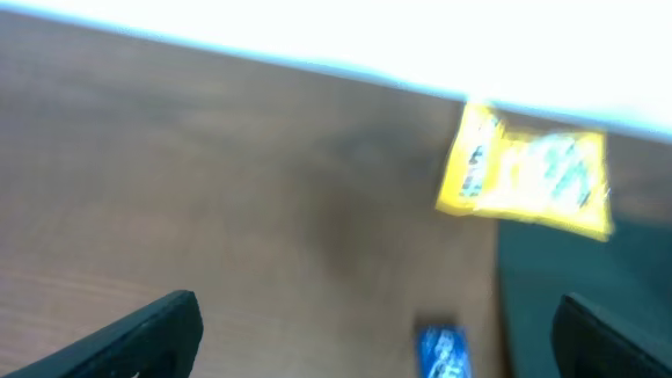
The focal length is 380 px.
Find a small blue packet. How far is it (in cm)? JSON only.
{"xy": [442, 340], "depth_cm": 29.7}
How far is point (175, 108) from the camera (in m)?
0.391
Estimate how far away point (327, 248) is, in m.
0.343
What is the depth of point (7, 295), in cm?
29.9
